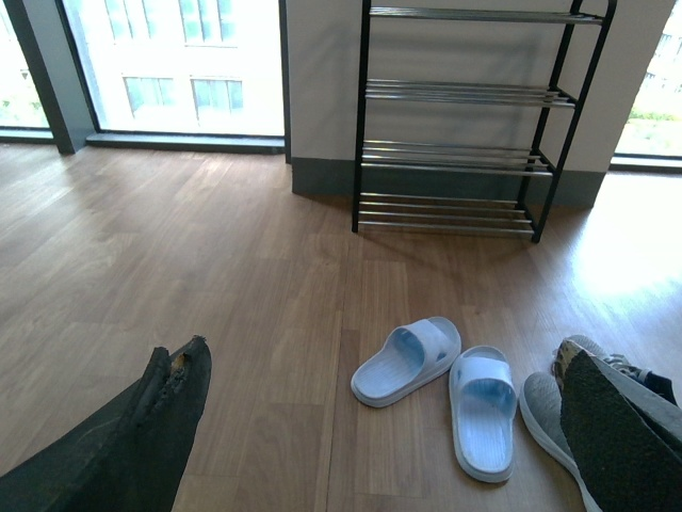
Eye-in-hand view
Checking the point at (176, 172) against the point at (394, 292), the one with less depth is the point at (394, 292).
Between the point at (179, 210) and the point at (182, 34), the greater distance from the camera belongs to the point at (182, 34).
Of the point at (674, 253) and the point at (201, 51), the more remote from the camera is the point at (201, 51).
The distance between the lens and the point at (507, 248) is 1.07m.
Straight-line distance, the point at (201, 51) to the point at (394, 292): 1.38m.
